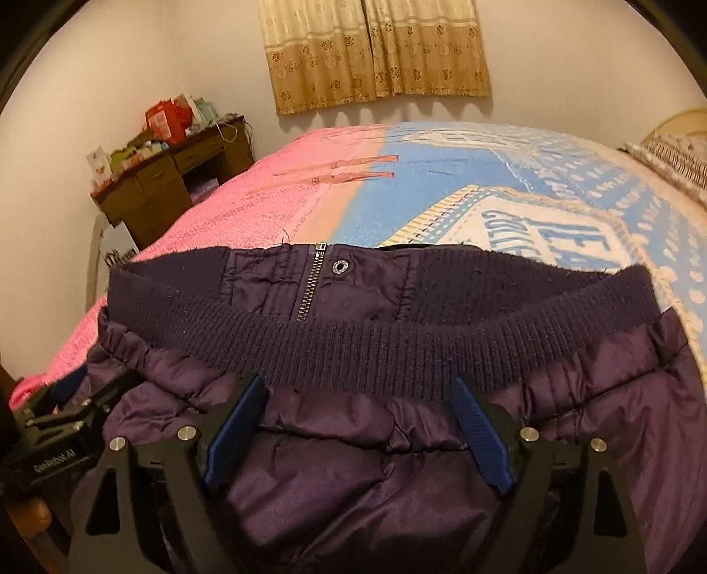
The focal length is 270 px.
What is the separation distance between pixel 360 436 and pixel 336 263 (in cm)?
9.8

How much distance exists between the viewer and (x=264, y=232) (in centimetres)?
32.3

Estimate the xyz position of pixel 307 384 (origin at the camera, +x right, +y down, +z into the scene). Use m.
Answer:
(-0.020, 0.034, 0.111)

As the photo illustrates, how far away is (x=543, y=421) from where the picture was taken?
85mm

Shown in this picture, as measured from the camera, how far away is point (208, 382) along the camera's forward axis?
0.376 feet

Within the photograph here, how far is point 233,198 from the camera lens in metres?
0.46

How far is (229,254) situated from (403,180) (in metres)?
0.29

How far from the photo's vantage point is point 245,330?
126 mm

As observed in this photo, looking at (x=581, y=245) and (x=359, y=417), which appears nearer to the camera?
(x=359, y=417)

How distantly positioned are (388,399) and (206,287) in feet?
0.45

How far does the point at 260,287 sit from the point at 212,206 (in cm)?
40.2

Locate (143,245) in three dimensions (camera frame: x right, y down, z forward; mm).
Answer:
(-1206, -336, 1177)

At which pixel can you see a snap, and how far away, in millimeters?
(340, 266), 155 millimeters

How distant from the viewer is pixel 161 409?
108 millimetres

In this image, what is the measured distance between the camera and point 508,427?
0.07 metres

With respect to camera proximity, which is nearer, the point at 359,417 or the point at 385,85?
the point at 359,417

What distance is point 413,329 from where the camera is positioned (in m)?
0.11

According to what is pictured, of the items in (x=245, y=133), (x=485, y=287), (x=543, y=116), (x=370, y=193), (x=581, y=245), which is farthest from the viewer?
(x=245, y=133)

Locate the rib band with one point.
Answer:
(376,349)
